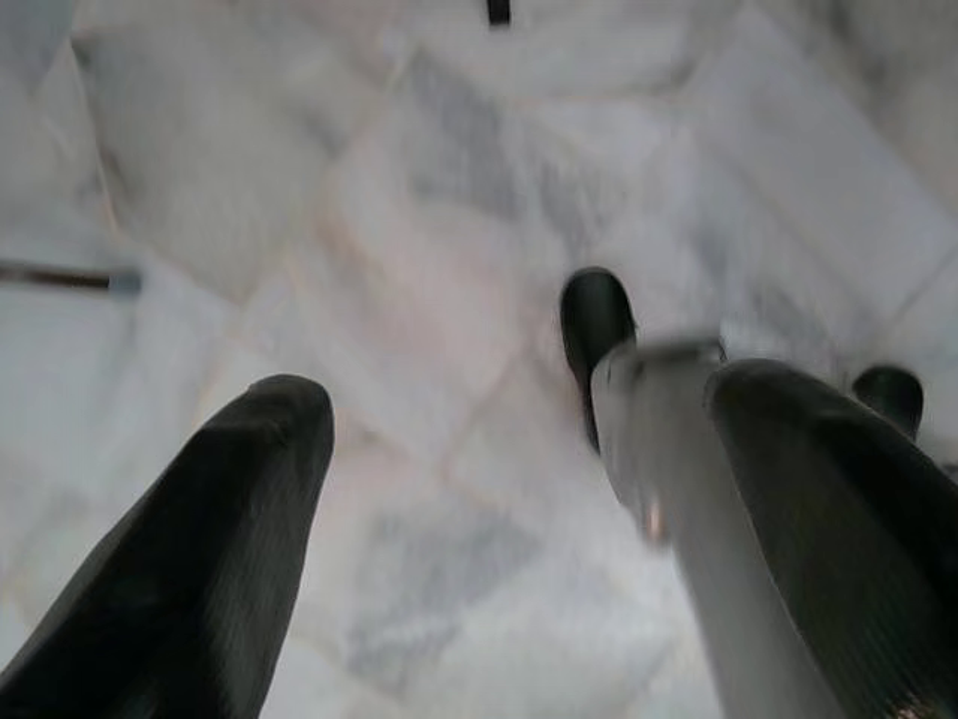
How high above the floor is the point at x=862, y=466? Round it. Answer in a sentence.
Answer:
The point at x=862, y=466 is 56 cm above the floor.
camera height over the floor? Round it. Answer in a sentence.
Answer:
The camera is 63 cm above the floor.
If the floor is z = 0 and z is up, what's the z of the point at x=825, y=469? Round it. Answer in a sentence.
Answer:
Measured up from the floor, the point at x=825, y=469 is at 55 cm.
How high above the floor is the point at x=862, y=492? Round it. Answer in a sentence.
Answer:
The point at x=862, y=492 is 56 cm above the floor.
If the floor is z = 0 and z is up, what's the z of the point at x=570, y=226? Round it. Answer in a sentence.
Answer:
The point at x=570, y=226 is 0 cm above the floor.
